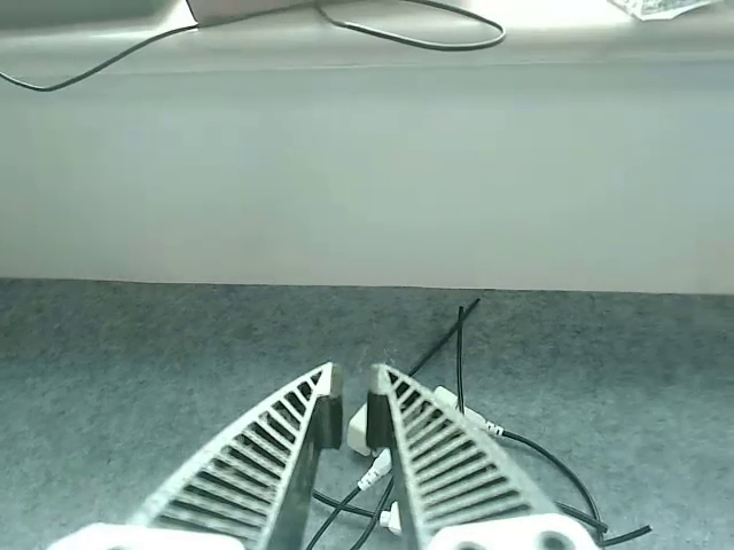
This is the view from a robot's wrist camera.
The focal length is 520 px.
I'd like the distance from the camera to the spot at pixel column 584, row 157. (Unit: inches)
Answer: 15.6
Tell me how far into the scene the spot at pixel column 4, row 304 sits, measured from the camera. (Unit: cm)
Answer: 53.6
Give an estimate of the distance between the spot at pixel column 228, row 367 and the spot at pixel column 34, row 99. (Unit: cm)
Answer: 25.9
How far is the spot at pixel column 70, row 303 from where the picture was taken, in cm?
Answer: 52.9
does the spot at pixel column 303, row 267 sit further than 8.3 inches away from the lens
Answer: yes
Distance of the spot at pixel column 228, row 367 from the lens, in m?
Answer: 0.465
